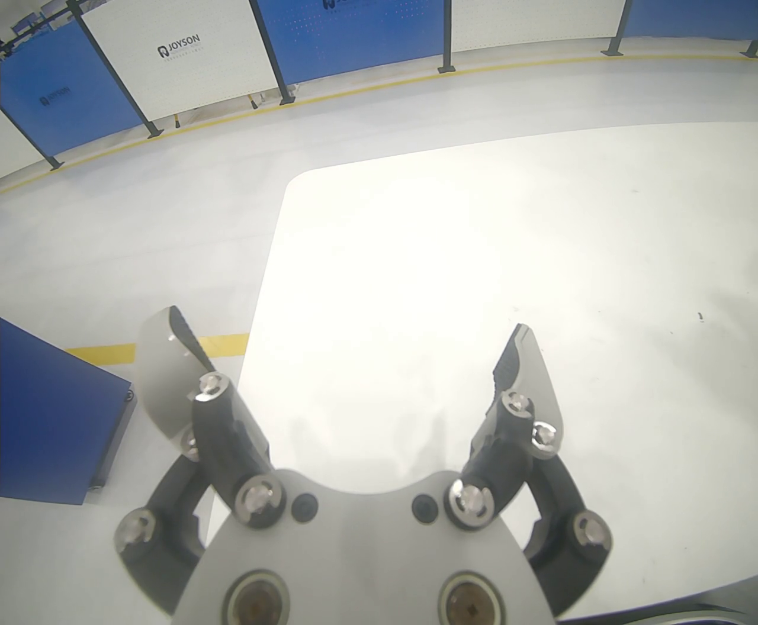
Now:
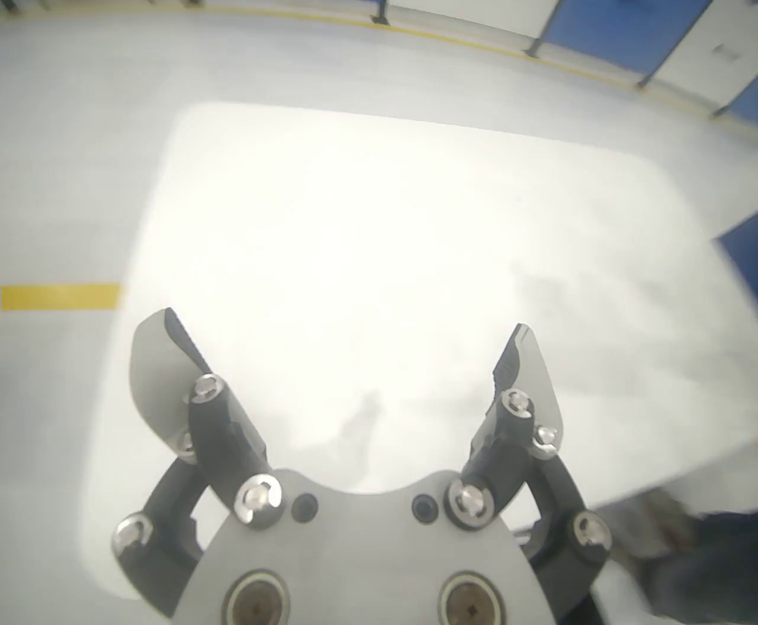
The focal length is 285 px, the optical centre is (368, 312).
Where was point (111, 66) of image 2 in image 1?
[234, 165]
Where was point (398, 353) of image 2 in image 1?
hidden
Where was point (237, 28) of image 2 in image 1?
[324, 112]
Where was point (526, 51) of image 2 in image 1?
[604, 51]
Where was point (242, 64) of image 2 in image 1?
[332, 140]
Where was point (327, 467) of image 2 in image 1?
hidden
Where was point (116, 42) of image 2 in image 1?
[235, 145]
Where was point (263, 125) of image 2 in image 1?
[354, 178]
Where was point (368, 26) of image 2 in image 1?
[437, 77]
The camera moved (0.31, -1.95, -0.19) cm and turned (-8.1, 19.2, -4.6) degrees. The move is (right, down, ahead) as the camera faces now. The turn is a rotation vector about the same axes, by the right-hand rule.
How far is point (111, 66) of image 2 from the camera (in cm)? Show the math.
Same point in image 1: (234, 165)
Lens distortion: too large to triangulate
Estimated depth ≈ 152.8 cm
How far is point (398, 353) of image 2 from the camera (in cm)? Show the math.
Same point in image 1: hidden, so can't triangulate
Estimated depth ≈ 30.3 cm
